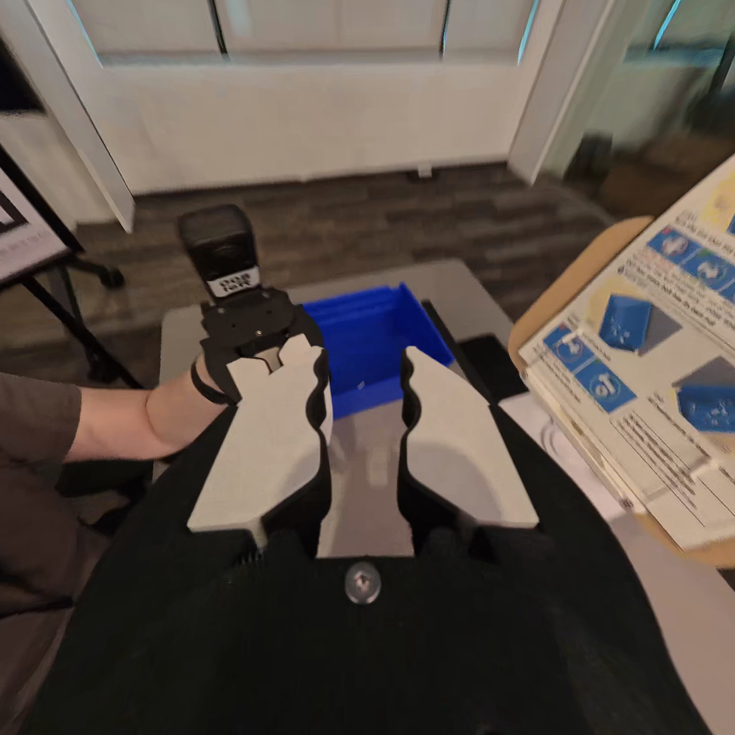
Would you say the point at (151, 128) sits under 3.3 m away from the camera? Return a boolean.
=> True
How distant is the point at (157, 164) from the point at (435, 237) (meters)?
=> Around 2.064 m.
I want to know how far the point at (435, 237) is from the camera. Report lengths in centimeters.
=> Around 224.0 cm.
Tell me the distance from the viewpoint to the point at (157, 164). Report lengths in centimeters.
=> Around 221.2 cm.
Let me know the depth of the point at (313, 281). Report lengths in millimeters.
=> Around 1887 mm.
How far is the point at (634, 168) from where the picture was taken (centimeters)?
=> Around 250.6 cm.
